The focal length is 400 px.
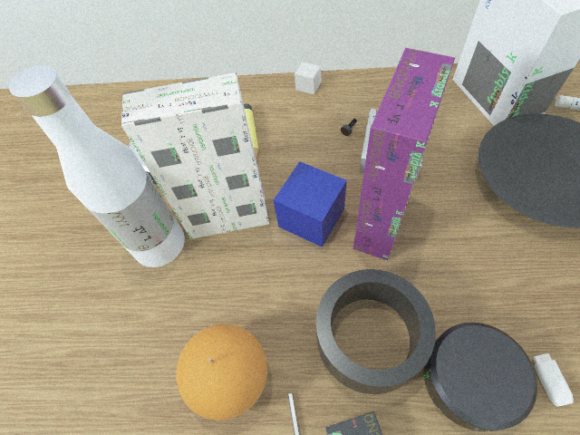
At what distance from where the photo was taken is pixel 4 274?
451mm

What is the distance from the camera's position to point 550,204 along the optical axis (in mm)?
442

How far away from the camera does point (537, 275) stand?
0.41 metres

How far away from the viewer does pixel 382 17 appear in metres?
0.85

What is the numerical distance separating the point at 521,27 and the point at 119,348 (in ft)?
1.73

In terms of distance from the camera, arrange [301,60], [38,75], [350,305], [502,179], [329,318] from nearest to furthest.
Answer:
[38,75] < [329,318] < [350,305] < [502,179] < [301,60]

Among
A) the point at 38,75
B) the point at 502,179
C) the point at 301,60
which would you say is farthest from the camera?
the point at 301,60

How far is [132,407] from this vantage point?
0.37 m

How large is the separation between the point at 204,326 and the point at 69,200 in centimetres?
24.8

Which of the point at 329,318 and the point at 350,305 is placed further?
the point at 350,305

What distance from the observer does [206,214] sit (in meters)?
0.42

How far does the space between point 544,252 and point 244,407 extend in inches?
13.30

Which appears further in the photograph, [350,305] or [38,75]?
[350,305]

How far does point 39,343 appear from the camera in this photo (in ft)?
1.34

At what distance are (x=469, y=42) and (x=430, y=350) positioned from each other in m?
0.38

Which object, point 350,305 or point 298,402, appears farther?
point 350,305

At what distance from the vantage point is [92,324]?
413mm

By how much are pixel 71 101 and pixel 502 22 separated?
1.437ft

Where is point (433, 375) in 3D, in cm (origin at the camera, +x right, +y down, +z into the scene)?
(12.0, 13.3, 33.6)

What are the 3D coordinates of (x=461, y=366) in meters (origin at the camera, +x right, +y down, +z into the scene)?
(0.144, 0.125, 0.335)

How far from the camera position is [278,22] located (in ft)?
2.81

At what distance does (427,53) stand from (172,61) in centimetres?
78.1

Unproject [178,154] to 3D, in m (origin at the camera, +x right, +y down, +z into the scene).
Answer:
(-0.093, -0.053, 0.336)
